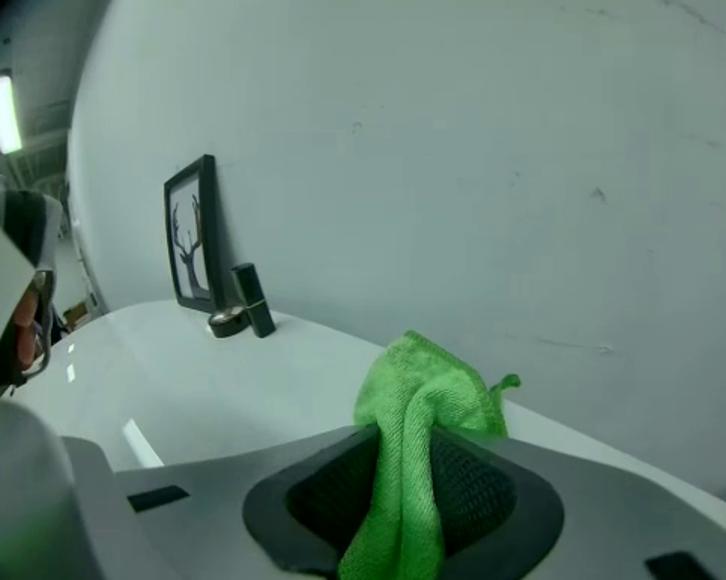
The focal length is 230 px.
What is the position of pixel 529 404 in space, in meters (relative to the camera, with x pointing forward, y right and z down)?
(0.186, 0.179, 0.124)

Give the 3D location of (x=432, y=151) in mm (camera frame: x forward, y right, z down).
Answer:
(153, 47, -104)

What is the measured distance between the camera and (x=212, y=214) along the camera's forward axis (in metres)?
0.279

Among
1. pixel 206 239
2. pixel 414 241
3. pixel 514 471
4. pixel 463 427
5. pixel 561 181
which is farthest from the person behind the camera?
pixel 206 239

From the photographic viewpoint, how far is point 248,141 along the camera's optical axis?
226 mm

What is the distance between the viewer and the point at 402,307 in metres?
0.215

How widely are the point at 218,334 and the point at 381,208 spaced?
227 millimetres

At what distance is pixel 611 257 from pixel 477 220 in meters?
0.111

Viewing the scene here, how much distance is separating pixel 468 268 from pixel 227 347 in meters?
0.254

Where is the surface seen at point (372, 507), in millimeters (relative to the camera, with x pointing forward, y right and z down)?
(83, 0, 105)

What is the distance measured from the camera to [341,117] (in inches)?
6.84

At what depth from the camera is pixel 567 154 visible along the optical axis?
108 mm

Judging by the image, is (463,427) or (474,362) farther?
(474,362)

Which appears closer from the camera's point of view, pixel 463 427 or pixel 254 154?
pixel 463 427

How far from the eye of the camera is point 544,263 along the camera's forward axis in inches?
5.55

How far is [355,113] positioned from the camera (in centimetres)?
16.7

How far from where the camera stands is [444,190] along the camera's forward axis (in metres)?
0.160

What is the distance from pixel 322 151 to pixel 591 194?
216mm

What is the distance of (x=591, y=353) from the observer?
0.139m

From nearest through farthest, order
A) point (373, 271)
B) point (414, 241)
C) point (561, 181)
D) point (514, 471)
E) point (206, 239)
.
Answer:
point (514, 471) → point (561, 181) → point (414, 241) → point (373, 271) → point (206, 239)

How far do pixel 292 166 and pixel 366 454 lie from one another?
24.0 cm

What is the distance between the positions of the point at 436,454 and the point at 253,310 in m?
0.209

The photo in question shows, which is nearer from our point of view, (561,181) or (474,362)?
(561,181)
